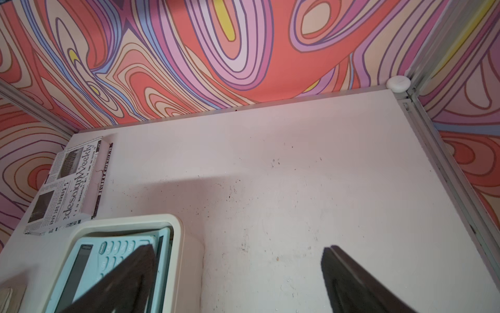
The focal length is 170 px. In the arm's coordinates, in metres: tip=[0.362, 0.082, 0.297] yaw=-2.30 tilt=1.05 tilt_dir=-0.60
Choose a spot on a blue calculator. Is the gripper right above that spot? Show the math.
Blue calculator: at (96, 254)
Going straight down, the gripper lands at: (273, 272)
Error right in the picture ≈ -0.284 m
Error up in the picture ≈ 0.019 m
Picture right, in the arm's axes = (cos(yaw), sin(yaw)) = (cos(-2.30), sin(-2.30)) = (-0.666, -0.746)
Picture up, in the arm's axes = (-sin(yaw), cos(yaw)) = (0.746, -0.666)
Move = error right × picture right + error up × picture up = -0.284 × (-0.666, -0.746) + 0.019 × (0.746, -0.666) = (0.203, 0.199) m
Target = tip + move = (0.362, 0.082) + (0.203, 0.199) = (0.565, 0.281) m
Length of the move = √(0.203² + 0.199²) = 0.284 m
Lined up (within 0.02 m)? 0.284 ≥ 0.02, so no
